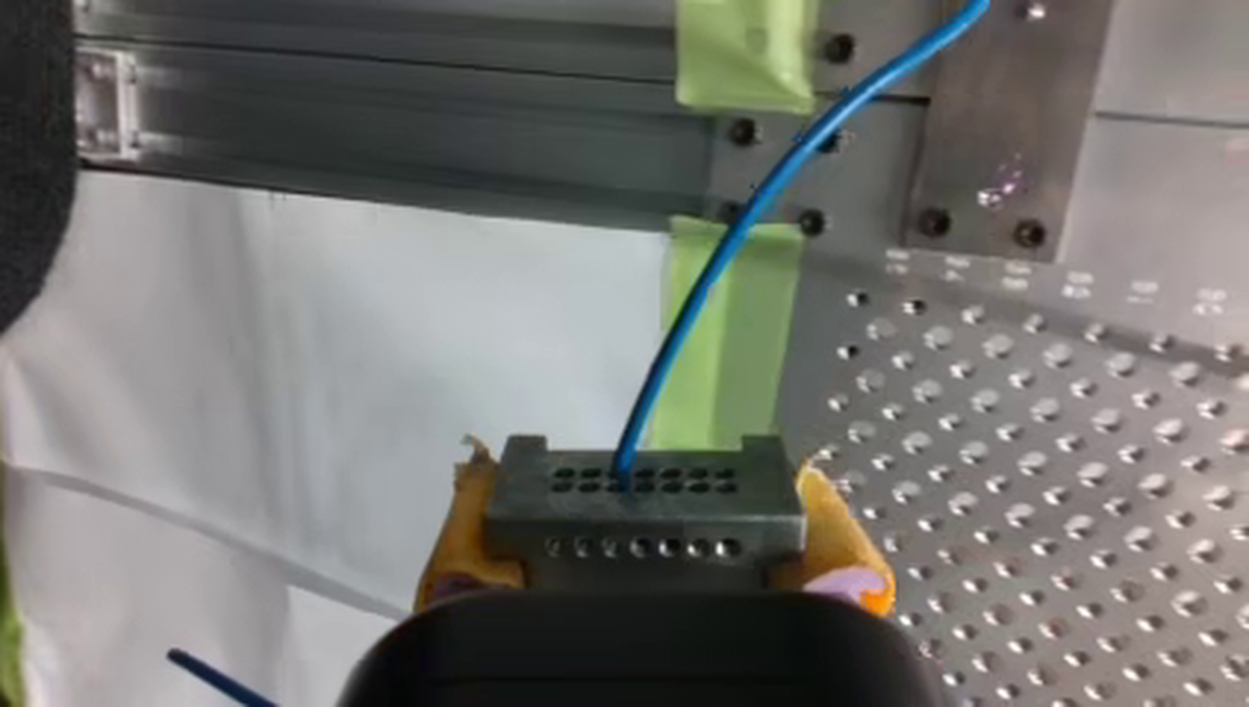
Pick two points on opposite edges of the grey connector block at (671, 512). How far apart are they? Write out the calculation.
Real span ≈ 4.4 cm
Edges: (487, 512), (802, 512)
Span in the image = 802 - 487 = 315 px
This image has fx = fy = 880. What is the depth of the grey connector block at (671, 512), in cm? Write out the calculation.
Distance = focal length · real span / span in the image = 880 · 4.4 / 315 = 12.3 cm
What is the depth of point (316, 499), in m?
0.44
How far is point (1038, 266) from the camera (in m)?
0.31
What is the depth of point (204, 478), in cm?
46.1
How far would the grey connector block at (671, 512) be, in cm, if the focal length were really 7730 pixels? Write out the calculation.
Distance = focal length · real span / span in the image = 7730 · 4.4 / 315 = 108.0 cm
